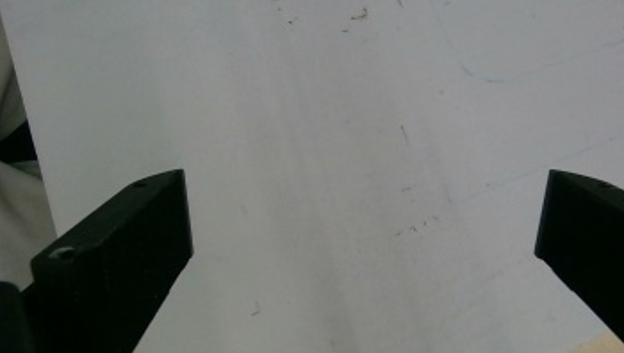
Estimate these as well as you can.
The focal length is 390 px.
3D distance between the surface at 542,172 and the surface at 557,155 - 0.7 inches
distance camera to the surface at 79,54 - 10.5 inches
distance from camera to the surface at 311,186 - 10.5 inches
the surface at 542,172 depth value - 11.1 inches
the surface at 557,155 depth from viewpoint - 11.3 inches
